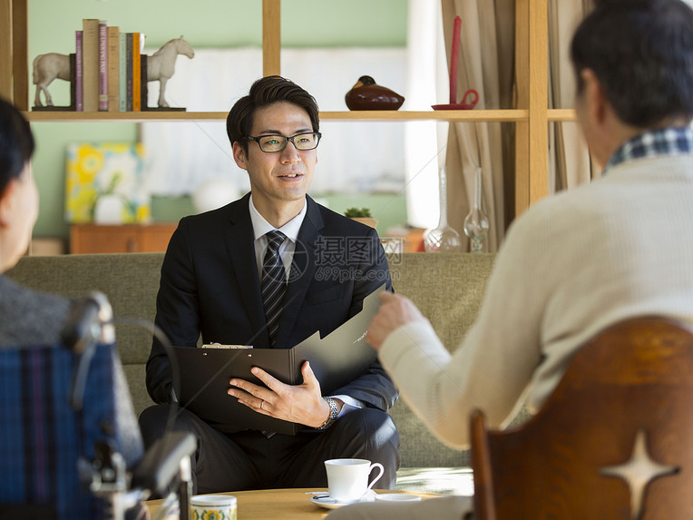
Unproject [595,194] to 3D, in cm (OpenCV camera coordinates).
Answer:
(28, -7, 187)

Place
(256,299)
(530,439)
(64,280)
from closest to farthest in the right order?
1. (530,439)
2. (256,299)
3. (64,280)

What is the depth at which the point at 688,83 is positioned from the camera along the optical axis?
1.96 metres

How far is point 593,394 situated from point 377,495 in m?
1.51

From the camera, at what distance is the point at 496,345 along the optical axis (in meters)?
1.99

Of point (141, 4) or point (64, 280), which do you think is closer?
point (64, 280)

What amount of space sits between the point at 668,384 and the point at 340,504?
4.71 ft

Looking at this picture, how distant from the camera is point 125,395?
192 centimetres

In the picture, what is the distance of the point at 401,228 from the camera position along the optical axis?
10.7 metres

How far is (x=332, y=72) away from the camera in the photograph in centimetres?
1179

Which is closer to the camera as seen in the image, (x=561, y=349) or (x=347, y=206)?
(x=561, y=349)

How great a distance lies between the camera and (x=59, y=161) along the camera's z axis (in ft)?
38.9

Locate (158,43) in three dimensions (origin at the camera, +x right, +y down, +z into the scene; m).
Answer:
(-1.33, -1.53, 11.63)

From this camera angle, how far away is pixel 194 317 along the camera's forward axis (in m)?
4.41

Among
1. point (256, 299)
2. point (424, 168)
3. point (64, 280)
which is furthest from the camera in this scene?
point (424, 168)

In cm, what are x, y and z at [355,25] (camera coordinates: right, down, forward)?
(6, -169, 1193)

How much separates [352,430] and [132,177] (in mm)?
8185

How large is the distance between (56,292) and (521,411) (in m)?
1.49

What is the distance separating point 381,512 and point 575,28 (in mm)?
713

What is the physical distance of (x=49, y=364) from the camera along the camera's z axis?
1.75 metres

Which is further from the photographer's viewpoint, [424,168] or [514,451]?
[424,168]

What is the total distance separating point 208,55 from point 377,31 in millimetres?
1236

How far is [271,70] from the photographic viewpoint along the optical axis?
18.2 ft
